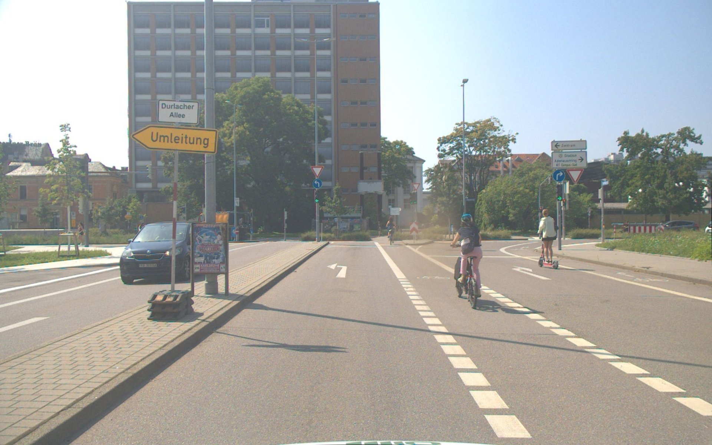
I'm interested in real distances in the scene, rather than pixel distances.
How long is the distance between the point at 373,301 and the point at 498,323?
287 centimetres

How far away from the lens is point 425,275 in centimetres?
1675

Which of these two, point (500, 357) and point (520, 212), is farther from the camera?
point (520, 212)

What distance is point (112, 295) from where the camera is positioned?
12064 mm

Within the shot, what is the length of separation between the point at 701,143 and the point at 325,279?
6631cm

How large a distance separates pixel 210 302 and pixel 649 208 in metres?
66.7

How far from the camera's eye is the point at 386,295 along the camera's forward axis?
40.2 feet

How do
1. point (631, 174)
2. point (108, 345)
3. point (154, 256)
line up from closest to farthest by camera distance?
1. point (108, 345)
2. point (154, 256)
3. point (631, 174)

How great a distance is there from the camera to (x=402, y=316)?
9.72 metres

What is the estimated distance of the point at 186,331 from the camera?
7.45 meters

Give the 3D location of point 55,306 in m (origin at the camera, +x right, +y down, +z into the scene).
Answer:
(-5.48, 1.50, 10.70)

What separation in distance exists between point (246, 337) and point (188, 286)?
245 inches

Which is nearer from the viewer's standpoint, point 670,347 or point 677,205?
point 670,347

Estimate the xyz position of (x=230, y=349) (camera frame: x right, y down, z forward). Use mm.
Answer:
(-1546, 1472, 7059)

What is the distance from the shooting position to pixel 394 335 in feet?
26.7

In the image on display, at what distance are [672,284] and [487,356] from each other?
34.5ft

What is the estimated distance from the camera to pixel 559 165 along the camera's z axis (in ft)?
97.6

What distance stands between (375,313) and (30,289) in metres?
9.07

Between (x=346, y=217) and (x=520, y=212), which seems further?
(x=346, y=217)

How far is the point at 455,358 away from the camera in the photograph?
6811 millimetres

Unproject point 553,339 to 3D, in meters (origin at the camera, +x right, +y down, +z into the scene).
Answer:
(2.55, 1.53, 7.97)

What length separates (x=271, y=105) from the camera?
75.2m

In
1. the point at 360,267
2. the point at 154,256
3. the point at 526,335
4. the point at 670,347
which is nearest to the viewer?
the point at 670,347
